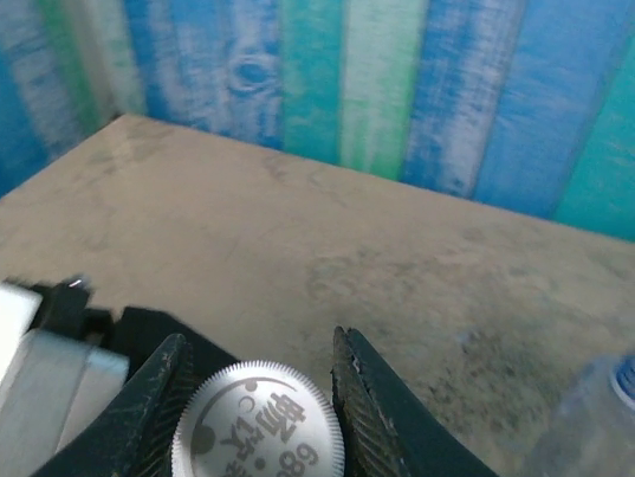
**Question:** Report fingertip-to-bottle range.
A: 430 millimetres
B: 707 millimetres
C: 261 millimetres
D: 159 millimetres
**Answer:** C

